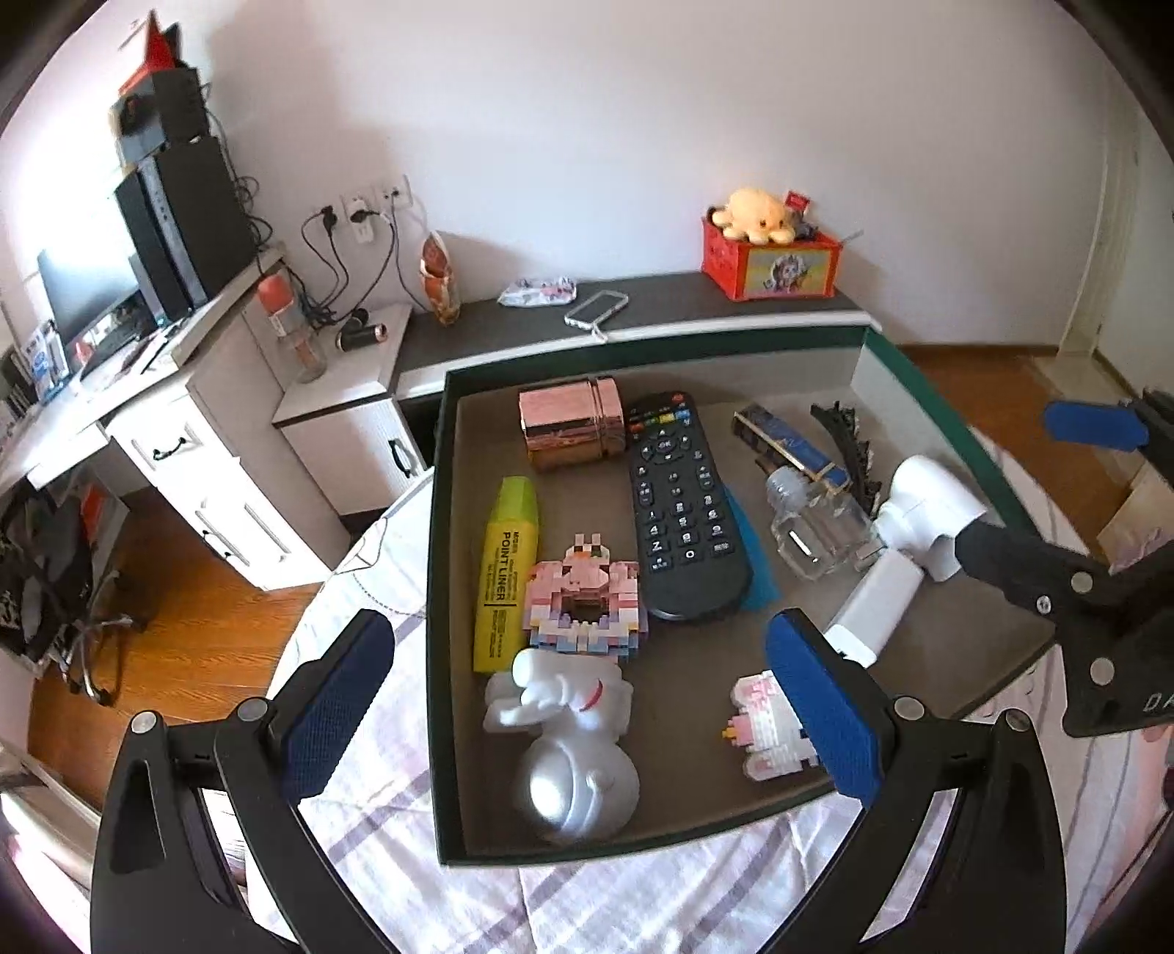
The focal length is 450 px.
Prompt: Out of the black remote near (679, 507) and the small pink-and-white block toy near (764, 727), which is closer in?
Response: the small pink-and-white block toy

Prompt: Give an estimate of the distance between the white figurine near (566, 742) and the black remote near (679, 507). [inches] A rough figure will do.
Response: 4 in

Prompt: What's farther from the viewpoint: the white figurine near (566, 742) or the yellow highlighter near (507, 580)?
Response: the yellow highlighter

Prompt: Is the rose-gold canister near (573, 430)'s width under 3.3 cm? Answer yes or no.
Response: no

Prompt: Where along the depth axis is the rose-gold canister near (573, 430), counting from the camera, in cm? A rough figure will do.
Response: 23 cm

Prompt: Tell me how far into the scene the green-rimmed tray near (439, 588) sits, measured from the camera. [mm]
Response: 160 mm

